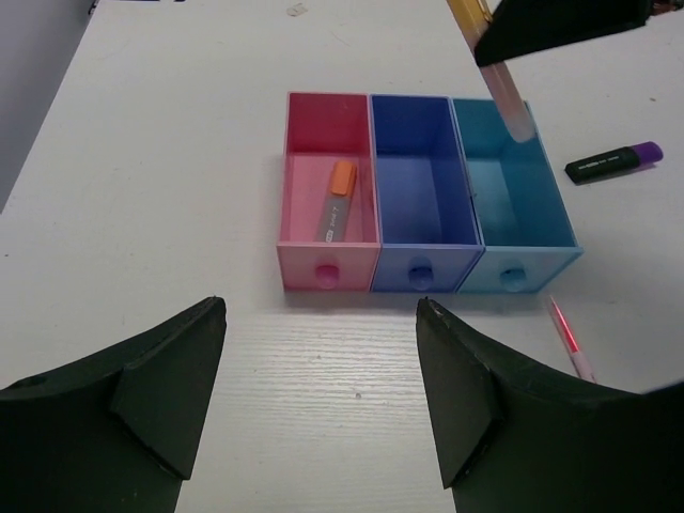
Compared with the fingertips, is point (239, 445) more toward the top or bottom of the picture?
Bottom.
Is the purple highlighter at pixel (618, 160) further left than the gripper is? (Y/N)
N.
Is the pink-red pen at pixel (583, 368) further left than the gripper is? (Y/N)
N.
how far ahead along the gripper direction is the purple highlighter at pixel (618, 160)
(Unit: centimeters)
27.4 cm.
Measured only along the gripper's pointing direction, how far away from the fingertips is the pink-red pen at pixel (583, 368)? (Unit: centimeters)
6.3 cm.
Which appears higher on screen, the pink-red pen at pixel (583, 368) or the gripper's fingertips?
The gripper's fingertips.
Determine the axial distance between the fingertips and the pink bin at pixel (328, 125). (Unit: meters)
0.280 m.
